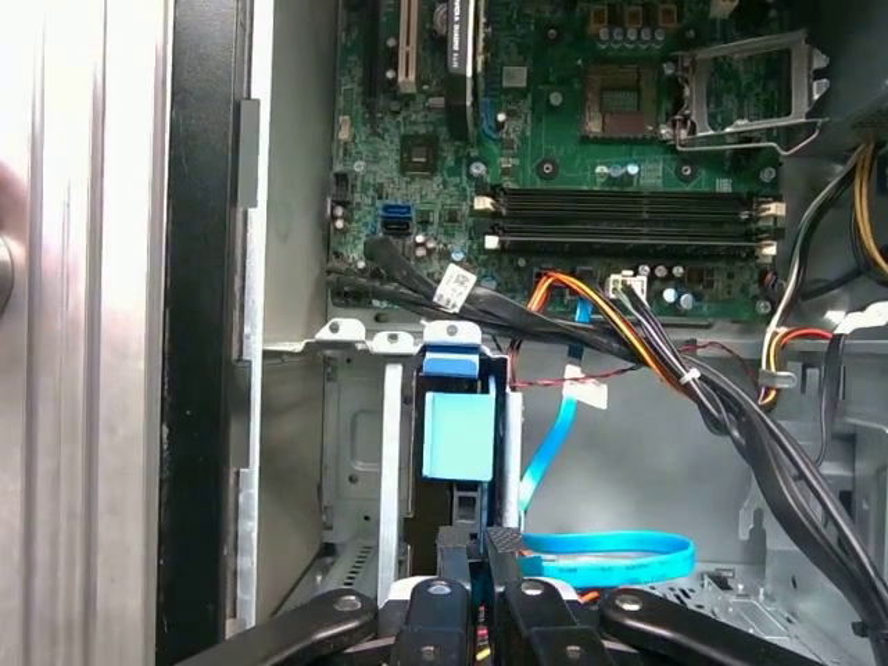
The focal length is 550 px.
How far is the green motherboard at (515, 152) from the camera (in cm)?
30.2
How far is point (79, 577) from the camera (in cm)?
34.1
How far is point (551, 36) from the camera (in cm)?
30.2
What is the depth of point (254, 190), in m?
0.159
